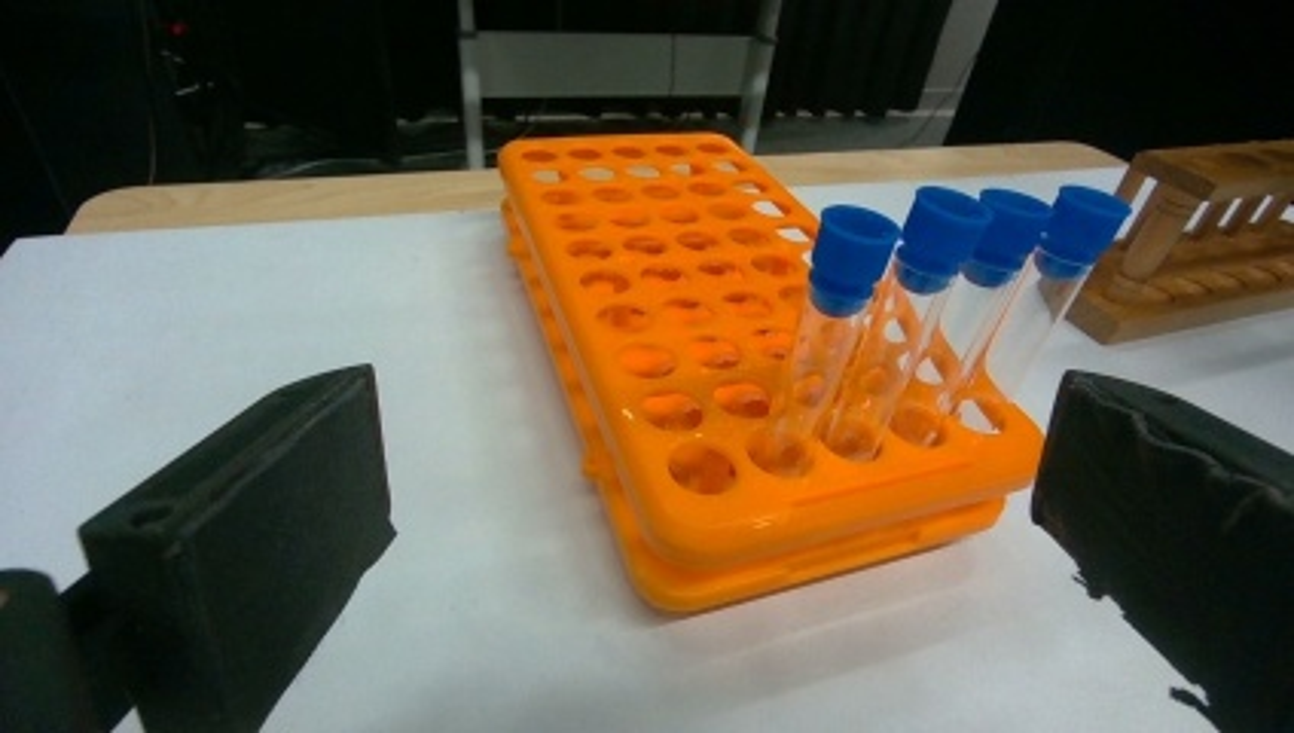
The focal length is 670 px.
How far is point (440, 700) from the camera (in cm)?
16.7
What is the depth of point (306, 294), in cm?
29.3
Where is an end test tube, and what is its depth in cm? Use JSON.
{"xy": [1091, 215], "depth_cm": 15.4}
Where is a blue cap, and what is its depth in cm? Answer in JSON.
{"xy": [856, 239], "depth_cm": 13.0}
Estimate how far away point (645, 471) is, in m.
0.169
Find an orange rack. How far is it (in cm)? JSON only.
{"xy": [663, 236], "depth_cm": 26.6}
